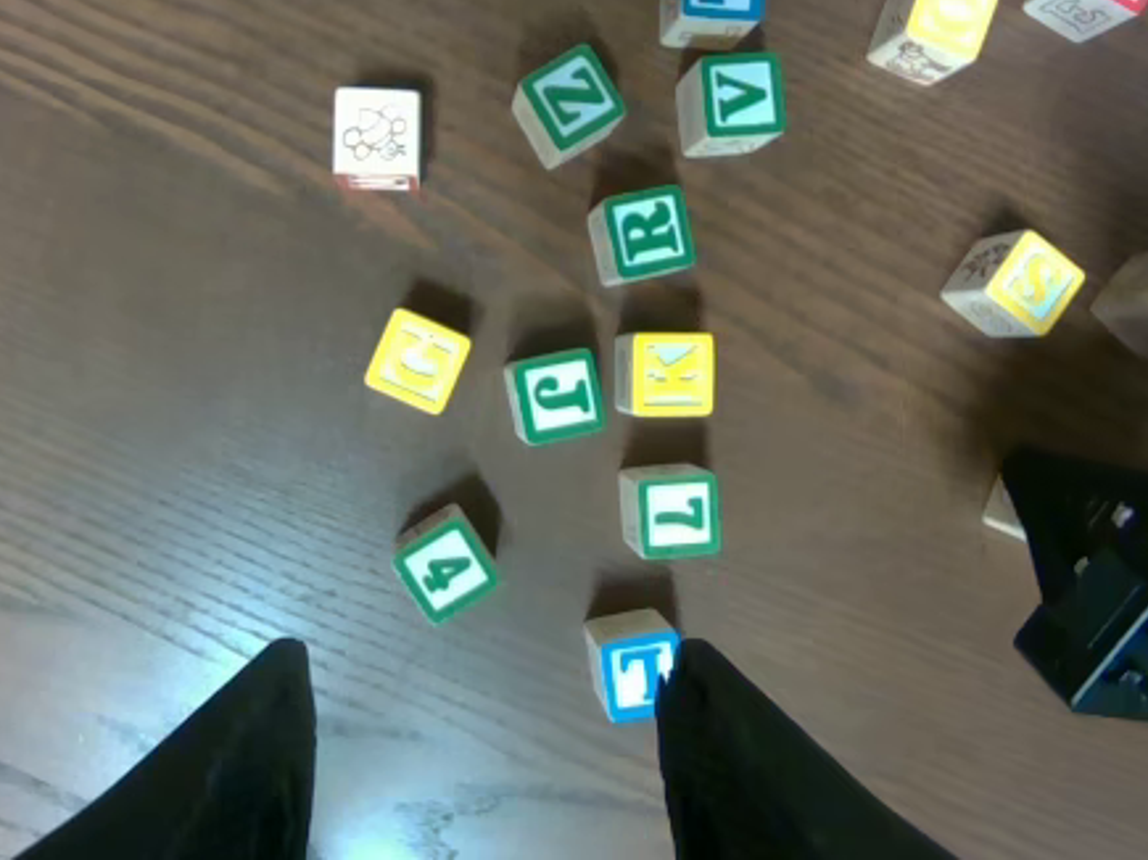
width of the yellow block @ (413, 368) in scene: 3 centimetres
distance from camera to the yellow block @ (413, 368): 31 centimetres
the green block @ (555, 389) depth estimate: 31 centimetres
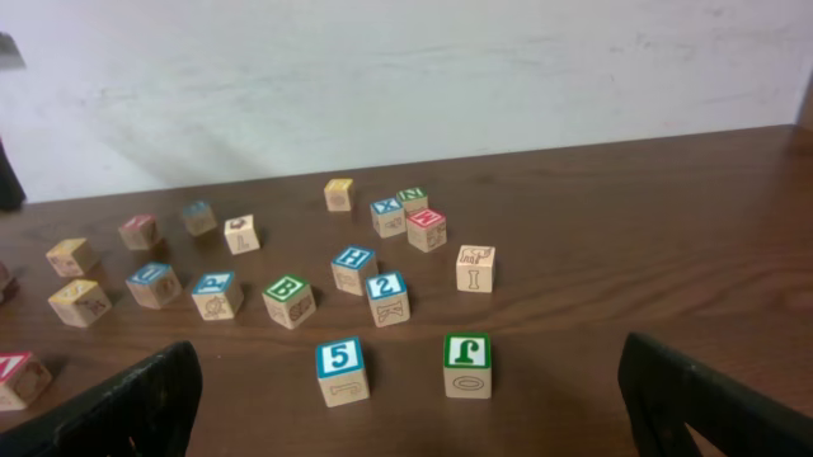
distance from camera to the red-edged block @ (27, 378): 31 centimetres
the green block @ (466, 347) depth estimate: 27 centimetres
